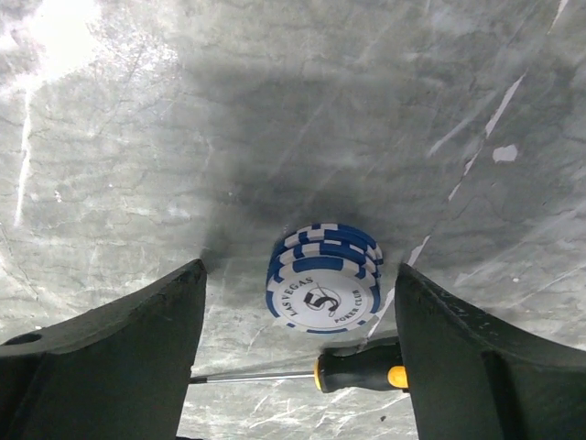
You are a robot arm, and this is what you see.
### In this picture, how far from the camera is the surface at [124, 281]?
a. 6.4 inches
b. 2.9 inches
a

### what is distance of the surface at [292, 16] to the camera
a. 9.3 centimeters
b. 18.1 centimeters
a

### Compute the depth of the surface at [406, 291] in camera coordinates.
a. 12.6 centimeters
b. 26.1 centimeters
a

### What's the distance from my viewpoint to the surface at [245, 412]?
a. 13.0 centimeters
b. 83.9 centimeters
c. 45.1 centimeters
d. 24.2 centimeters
d

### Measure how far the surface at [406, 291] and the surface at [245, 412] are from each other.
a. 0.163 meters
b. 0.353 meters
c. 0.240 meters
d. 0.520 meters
a

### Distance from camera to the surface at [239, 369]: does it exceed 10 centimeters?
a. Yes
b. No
a

